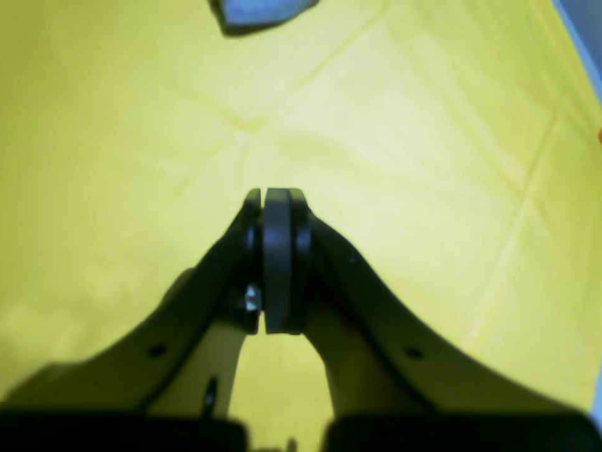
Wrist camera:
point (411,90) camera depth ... 31.5 cm.
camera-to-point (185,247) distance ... 19.3 cm.
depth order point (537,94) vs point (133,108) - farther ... Point (537,94).
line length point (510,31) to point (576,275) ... 31.2 cm.
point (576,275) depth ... 44.1 cm.
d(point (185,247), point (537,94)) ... 49.2 cm.
